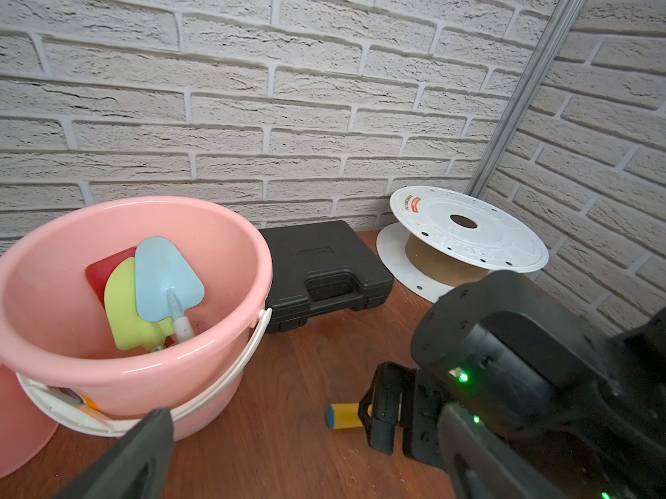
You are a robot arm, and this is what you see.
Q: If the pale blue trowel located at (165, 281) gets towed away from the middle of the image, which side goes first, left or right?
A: left
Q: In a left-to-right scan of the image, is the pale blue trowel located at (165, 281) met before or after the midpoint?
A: before
